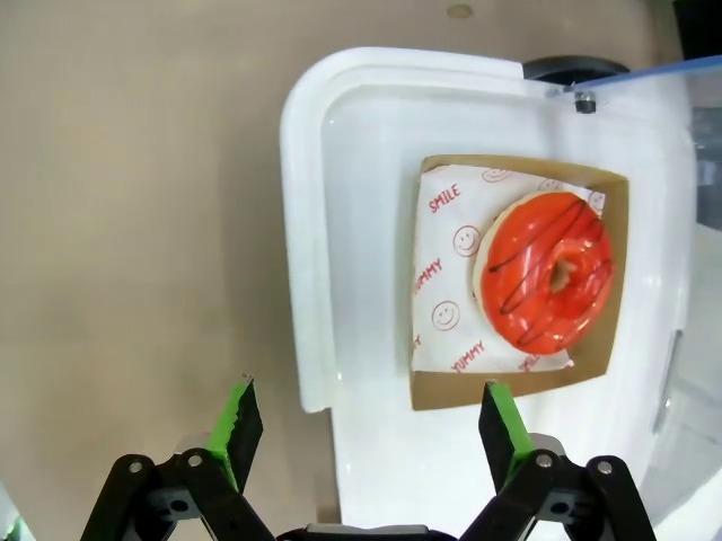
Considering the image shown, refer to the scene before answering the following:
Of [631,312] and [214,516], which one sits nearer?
[214,516]

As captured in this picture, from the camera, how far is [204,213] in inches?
7.81

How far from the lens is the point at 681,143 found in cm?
23.7

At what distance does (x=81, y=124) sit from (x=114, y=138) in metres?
0.024

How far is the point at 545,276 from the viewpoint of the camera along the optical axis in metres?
0.205

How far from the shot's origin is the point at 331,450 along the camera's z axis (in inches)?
9.51

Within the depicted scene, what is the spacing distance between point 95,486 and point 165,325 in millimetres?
142

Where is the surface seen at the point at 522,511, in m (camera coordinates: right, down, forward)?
(0.034, 0.050, 0.073)

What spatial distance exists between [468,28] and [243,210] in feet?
0.555

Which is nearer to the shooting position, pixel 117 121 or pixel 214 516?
pixel 214 516

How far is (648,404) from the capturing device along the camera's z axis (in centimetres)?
29.3

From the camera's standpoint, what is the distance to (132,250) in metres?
0.193

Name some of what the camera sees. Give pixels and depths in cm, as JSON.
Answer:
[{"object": "red-glazed donut", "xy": [545, 283], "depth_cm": 20.6}]

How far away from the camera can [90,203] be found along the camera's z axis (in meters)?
0.183

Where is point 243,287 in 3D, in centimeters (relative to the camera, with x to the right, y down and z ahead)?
(-6.3, 0.4, 21.0)

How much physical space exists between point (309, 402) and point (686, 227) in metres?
0.311

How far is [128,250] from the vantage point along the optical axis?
193 mm

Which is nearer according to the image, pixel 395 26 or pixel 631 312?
pixel 395 26
